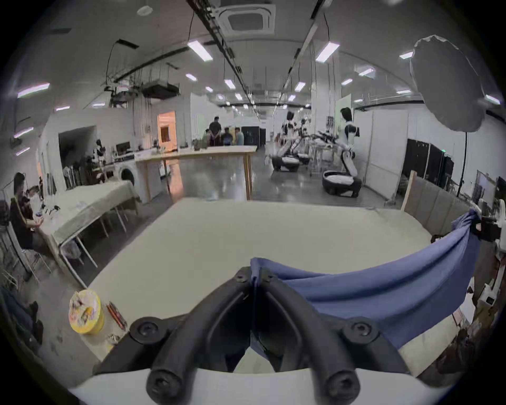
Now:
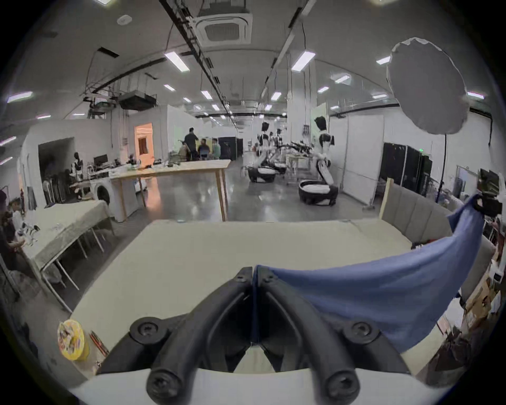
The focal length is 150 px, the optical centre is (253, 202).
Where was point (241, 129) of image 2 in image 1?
[263, 119]
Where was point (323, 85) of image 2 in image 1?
[347, 77]
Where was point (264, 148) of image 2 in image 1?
[289, 137]
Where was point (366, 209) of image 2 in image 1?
[388, 204]
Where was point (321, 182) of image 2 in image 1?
[344, 174]
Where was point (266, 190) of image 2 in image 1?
[290, 179]
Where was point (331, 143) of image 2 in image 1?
[356, 134]
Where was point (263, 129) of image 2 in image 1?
[288, 118]
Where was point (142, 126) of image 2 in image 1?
[164, 114]
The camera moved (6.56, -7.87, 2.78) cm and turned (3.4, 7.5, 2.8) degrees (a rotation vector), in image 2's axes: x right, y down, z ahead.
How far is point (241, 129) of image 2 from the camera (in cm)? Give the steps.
In image 1: (263, 119)
Lens distortion: too large to triangulate
Depth by eye ≈ 733.3 cm
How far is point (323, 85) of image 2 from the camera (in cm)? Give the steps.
In image 1: (347, 77)
Lens distortion: too large to triangulate
Depth by eye ≈ 568.9 cm
